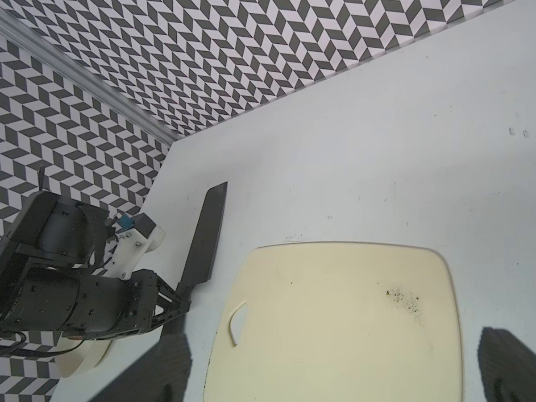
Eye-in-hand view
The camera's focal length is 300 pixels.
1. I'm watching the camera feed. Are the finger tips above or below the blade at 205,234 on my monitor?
below
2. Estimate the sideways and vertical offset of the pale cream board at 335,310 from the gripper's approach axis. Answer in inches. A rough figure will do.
right by 1 inch, then down by 7 inches
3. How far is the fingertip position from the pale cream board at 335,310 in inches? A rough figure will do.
9 inches
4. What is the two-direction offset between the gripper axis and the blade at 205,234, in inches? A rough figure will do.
left by 6 inches and down by 9 inches
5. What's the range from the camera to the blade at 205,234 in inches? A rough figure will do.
20 inches
